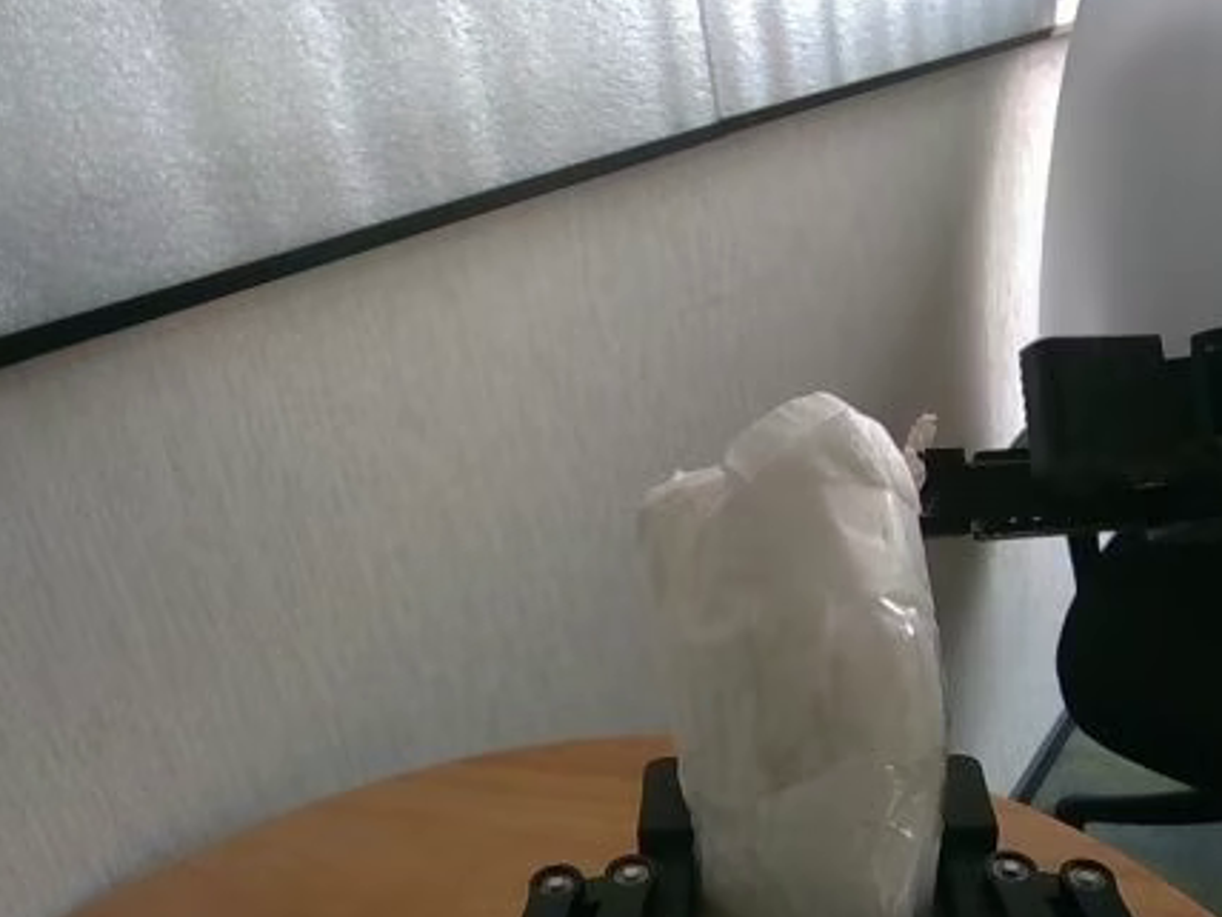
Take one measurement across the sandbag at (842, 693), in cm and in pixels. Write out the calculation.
Physical size ≈ 3.8 cm
Edges: (674, 701), (942, 689)
Apparent size = sqrt((942 - 674)^2 + (701 - 689)^2) = 268 px
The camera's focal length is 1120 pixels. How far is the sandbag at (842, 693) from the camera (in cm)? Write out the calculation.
Depth = focal length * physical size / apparent size = 1120 * 3.8 / 268 = 15.9 cm
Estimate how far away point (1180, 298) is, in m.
1.188
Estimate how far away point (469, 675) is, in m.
0.682
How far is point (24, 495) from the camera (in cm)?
46.3
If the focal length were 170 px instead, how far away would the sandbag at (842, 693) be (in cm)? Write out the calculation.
Depth = focal length * physical size / apparent size = 170 * 3.8 / 268 = 2.4 cm
